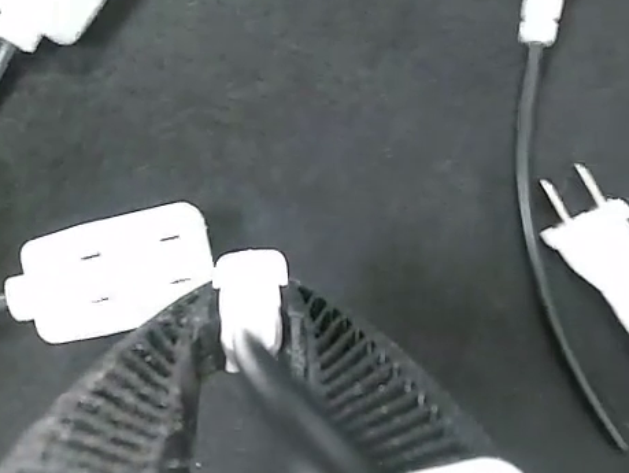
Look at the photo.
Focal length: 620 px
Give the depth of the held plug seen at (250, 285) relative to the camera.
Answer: 0.126 m.
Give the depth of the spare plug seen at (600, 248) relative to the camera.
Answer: 0.191 m.
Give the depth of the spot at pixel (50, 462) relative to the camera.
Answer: 0.083 m.
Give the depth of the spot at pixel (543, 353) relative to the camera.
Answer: 0.197 m.
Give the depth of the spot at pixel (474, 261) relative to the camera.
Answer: 0.196 m.
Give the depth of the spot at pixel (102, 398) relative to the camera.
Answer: 0.094 m.
